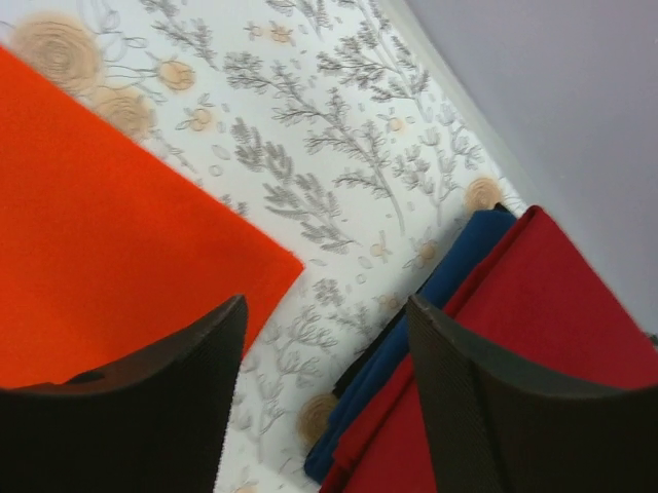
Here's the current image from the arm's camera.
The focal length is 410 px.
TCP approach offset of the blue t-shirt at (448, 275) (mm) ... 76
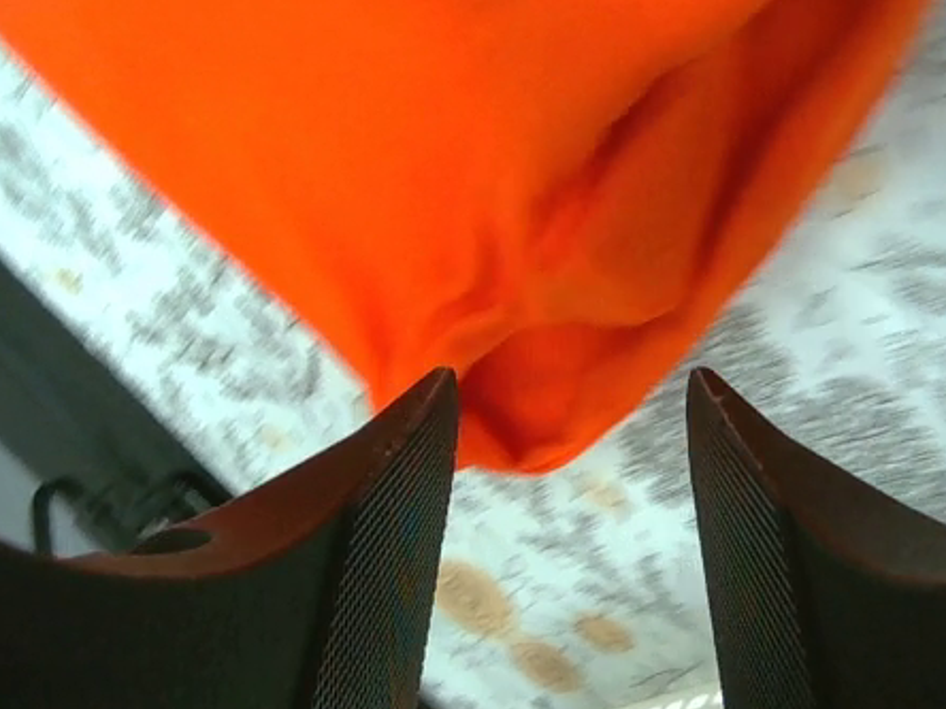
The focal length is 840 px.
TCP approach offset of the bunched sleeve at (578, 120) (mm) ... 52
